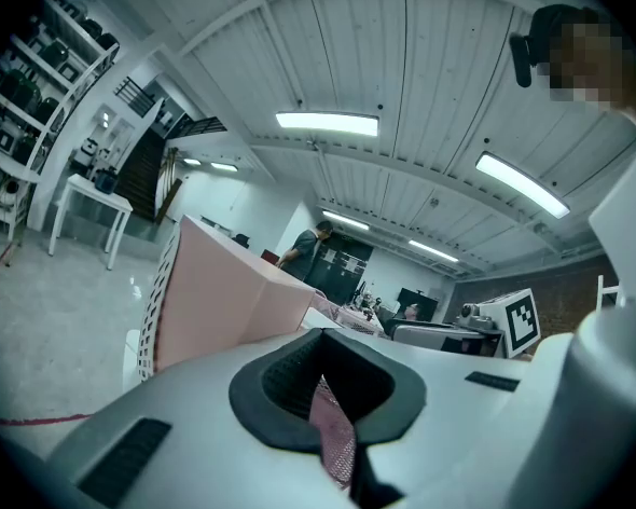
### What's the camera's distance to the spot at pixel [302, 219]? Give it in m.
3.89 meters

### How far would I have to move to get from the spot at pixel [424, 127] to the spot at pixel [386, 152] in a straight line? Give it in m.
0.65 meters

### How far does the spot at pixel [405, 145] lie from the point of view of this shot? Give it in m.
1.63 meters

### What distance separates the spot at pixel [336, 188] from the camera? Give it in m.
3.42 meters

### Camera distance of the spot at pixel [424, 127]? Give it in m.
1.28 meters

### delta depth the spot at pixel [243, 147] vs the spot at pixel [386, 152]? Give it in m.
0.87 meters

